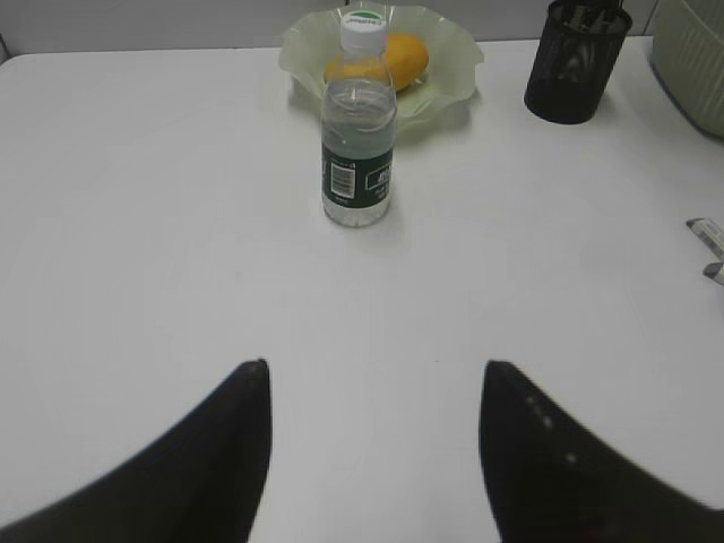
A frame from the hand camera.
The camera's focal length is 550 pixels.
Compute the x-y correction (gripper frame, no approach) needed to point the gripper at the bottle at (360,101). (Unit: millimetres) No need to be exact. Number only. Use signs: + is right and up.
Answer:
-6, +35
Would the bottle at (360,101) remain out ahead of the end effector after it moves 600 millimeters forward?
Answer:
no
